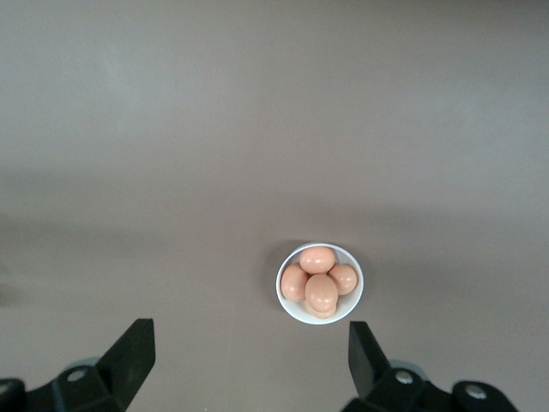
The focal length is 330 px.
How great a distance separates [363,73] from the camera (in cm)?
45.0

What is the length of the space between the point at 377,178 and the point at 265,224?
175 millimetres

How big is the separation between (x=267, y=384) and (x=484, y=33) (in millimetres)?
609

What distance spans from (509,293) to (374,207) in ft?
0.84

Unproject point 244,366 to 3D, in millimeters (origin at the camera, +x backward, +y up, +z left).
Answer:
(-536, -257, 51)

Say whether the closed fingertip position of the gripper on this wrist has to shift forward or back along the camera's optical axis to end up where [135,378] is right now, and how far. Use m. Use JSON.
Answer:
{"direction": "back", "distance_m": 0.035}

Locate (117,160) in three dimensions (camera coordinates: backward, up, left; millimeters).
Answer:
(-474, 68, 228)

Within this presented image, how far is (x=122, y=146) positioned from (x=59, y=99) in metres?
0.10

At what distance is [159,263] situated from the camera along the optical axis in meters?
0.50

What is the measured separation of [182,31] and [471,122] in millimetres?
416

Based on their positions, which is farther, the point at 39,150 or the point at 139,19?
the point at 39,150

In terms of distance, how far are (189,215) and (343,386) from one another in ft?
1.23

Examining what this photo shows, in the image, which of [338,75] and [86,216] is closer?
[338,75]

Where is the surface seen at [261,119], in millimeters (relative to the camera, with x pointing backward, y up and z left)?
(-462, 122, 21)

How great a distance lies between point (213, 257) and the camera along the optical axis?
501 millimetres

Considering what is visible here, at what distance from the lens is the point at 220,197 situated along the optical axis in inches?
19.03

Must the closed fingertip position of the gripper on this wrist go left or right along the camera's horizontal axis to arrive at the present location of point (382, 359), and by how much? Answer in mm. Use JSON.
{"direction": "right", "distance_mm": 48}

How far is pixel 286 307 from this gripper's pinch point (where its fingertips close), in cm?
31.5

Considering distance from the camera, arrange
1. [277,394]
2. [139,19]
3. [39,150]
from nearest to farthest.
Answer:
[139,19] → [39,150] → [277,394]

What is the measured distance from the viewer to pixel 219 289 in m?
0.51

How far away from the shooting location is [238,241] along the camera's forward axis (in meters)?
0.50

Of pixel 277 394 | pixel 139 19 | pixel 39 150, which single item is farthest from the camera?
pixel 277 394

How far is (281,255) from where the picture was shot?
1.637 feet

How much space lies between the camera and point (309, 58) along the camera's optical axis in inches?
17.59

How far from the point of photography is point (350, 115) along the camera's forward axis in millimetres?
461

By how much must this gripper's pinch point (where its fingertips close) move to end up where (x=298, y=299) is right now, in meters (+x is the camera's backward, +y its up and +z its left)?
(-0.299, -0.069, -0.042)
